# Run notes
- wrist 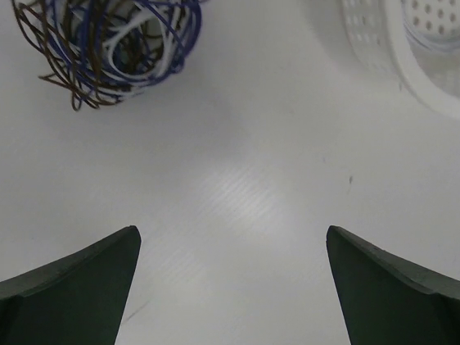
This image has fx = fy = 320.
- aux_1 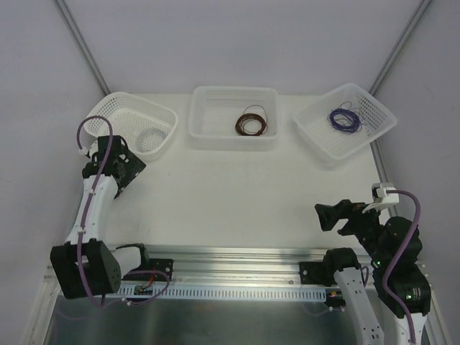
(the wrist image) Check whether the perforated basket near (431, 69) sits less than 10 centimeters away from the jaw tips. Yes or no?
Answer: No
